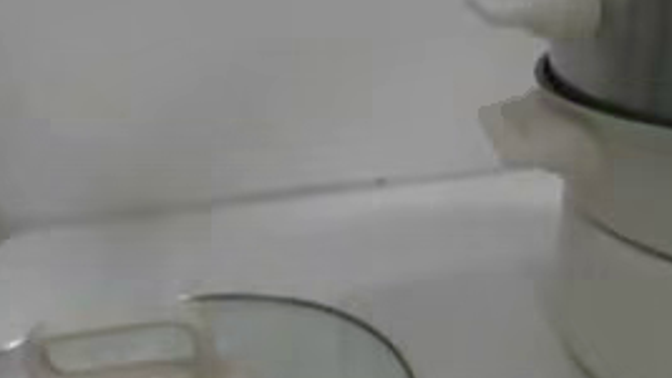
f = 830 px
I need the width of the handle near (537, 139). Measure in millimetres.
28 millimetres
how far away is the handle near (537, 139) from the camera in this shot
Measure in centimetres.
36.2 centimetres
